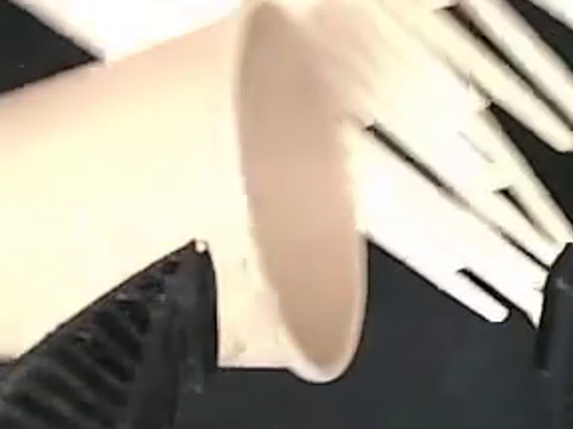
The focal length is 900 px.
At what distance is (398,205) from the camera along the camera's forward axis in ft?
0.756

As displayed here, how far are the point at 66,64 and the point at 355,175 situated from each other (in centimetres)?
7.5

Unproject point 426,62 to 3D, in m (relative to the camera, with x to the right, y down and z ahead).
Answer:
(0.033, -0.036, 0.213)

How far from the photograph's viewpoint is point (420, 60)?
0.697 ft

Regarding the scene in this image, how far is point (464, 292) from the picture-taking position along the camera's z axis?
24.5cm

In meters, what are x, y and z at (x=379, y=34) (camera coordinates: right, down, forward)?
(0.022, -0.042, 0.209)

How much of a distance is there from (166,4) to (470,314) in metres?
0.117

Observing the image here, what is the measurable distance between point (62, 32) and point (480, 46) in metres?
0.098

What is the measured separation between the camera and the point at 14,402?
101 millimetres

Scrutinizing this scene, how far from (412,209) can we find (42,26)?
3.99 inches

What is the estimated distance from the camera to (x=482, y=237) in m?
0.236

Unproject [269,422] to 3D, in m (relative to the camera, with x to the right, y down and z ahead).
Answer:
(-0.005, 0.059, 0.262)

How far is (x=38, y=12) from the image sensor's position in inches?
8.03

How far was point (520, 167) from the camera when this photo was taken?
0.228 meters

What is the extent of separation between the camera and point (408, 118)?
0.219 meters

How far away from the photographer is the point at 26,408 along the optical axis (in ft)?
0.331

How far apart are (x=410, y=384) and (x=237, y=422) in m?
0.050
